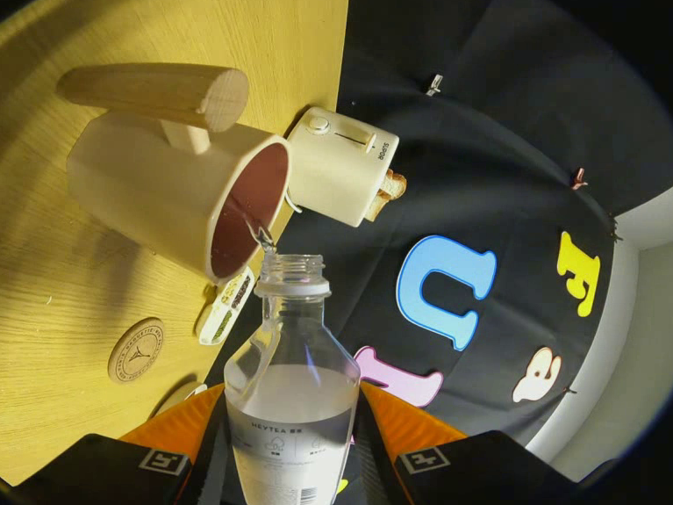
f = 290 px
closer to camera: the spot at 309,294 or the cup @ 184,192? the cup @ 184,192
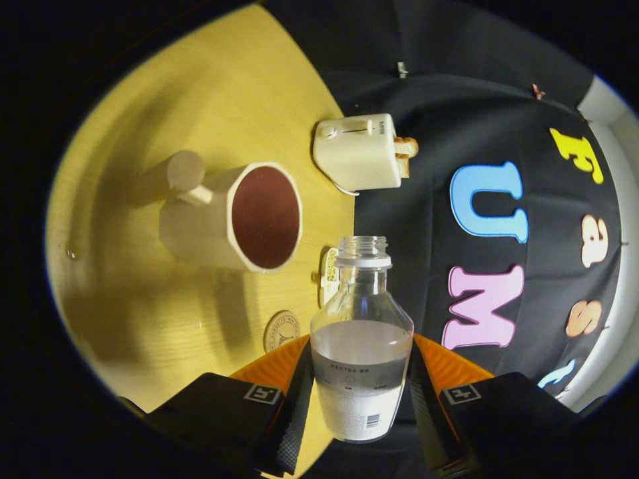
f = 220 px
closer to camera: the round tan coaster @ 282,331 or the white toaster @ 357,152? the round tan coaster
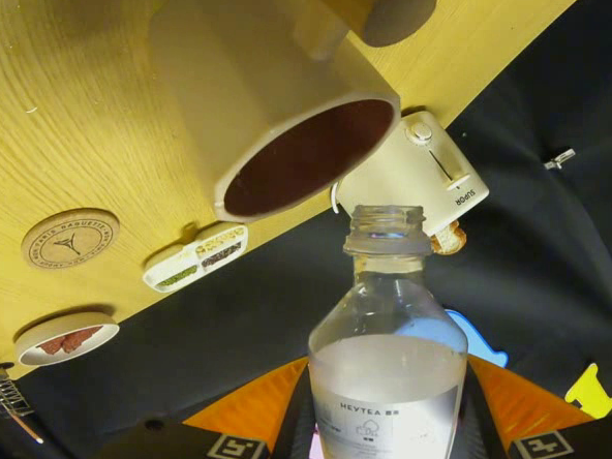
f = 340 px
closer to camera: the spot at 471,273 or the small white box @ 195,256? the small white box @ 195,256
